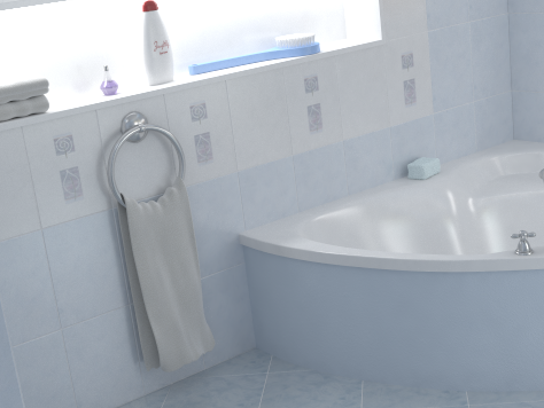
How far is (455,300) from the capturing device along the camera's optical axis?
3.12m

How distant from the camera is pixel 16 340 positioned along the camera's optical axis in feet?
10.3

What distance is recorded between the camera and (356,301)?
329cm

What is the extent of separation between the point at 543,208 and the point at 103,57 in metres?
1.80

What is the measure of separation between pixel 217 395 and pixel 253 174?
79 cm

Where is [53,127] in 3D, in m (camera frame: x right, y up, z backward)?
(-0.66, 0.23, -3.12)

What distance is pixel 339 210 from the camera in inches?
150

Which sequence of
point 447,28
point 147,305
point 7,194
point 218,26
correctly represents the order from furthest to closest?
point 447,28 → point 218,26 → point 147,305 → point 7,194

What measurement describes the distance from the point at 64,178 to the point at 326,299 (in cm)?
93

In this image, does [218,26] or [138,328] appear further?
[218,26]

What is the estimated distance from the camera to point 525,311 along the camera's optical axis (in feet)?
10.1

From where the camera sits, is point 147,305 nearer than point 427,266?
No

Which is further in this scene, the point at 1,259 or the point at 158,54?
the point at 158,54

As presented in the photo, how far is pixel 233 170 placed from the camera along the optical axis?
3.57m

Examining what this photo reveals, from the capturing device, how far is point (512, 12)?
4.36 m

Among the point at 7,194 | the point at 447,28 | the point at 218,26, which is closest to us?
the point at 7,194

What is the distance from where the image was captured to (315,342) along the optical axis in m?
3.45

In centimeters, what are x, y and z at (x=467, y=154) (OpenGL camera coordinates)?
(83, 21, -434)

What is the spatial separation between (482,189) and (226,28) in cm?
124

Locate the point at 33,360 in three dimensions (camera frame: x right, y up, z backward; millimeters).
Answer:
(-743, -490, -3175)

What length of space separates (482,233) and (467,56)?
777 mm

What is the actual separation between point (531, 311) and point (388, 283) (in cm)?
45

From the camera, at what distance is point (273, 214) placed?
12.2ft
